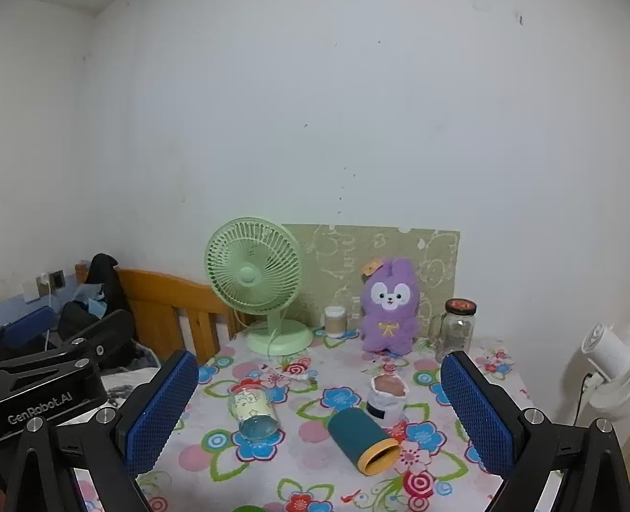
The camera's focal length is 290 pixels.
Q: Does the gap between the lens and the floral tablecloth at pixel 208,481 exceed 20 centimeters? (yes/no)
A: yes
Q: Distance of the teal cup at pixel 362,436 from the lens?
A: 34.4 centimeters from the camera.
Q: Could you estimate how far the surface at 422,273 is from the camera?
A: It's about 70.3 centimeters away.
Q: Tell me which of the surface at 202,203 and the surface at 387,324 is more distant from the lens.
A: Looks like the surface at 202,203.
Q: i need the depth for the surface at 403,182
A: The depth is 67.2 centimeters.
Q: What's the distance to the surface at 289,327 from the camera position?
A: Roughly 76.8 centimeters from the viewpoint.
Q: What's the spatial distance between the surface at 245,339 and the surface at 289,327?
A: Somewhere around 12.2 centimeters.
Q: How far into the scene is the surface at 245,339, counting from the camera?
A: It's about 74.1 centimeters away.
